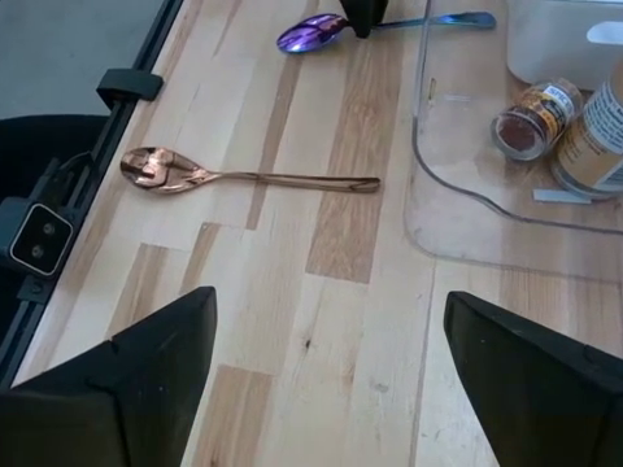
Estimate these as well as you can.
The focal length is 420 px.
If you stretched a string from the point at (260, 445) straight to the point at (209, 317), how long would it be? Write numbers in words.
twenty centimetres

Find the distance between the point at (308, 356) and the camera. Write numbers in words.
twenty-eight centimetres

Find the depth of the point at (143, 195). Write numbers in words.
thirty-four centimetres

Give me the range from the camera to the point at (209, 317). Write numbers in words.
ten centimetres

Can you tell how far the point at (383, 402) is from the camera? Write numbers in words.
twenty-seven centimetres

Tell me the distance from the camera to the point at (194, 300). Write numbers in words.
ten centimetres

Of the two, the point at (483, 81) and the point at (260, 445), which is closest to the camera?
the point at (260, 445)

